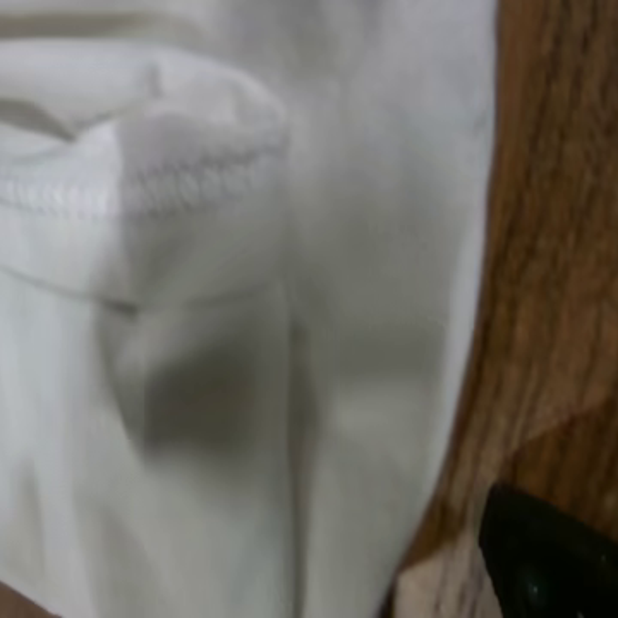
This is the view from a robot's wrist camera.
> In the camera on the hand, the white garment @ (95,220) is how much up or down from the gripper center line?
Target offset 1.8in up.
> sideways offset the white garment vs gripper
From here, 1.0in left.
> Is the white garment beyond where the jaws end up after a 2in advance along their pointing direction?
No.
